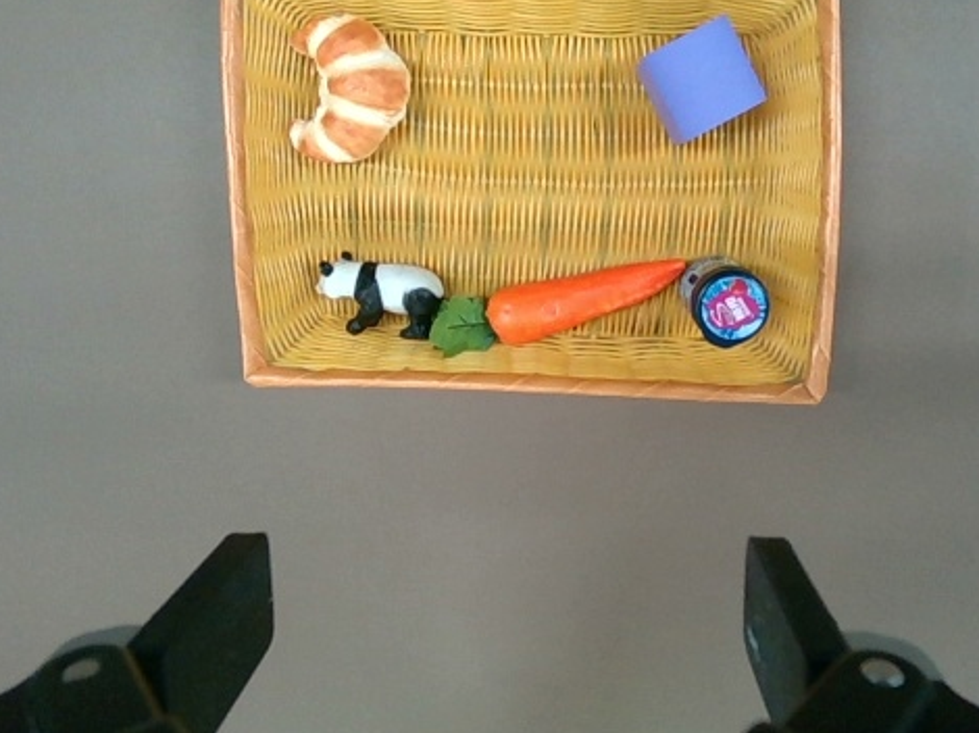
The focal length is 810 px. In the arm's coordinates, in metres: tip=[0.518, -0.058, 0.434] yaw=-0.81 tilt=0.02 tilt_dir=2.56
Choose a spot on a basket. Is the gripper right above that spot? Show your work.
Basket: at (532, 167)
Spot straight below the gripper: (558, 314)
Offset right in the image ≈ -0.018 m
Offset up in the image ≈ 0.103 m
Image right, in the arm's axes = (cos(yaw), sin(yaw)) = (cos(-0.81), sin(-0.81)) = (0.689, -0.724)
Image up, in the arm's axes = (-sin(yaw), cos(yaw)) = (0.724, 0.689)
Move = offset right × image right + offset up × image up = -0.018 × (0.689, -0.724) + 0.103 × (0.724, 0.689) = (0.062, 0.084) m
Goal = tip + move = (0.518, -0.058) + (0.062, 0.084) = (0.580, 0.026) m
Length of the move = √(0.062² + 0.084²) = 0.104 m
Lined up (within 0.02 m)? 0.104 ≥ 0.02, so no
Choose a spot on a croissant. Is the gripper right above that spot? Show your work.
Croissant: at (359, 71)
Spot straight below the gripper: (558, 314)
Offset right in the image ≈ -0.127 m
Offset up in the image ≈ 0.165 m
Image right, in the arm's axes = (cos(yaw), sin(yaw)) = (cos(-0.81), sin(-0.81)) = (0.689, -0.724)
Image up, in the arm's axes = (-sin(yaw), cos(yaw)) = (0.724, 0.689)
Move = offset right × image right + offset up × image up = -0.127 × (0.689, -0.724) + 0.165 × (0.724, 0.689) = (0.032, 0.206) m
Goal = tip + move = (0.518, -0.058) + (0.032, 0.206) = (0.550, 0.148) m
Length of the move = √(0.032² + 0.206²) = 0.208 m
Lined up (within 0.02 m)? 0.208 ≥ 0.02, so no
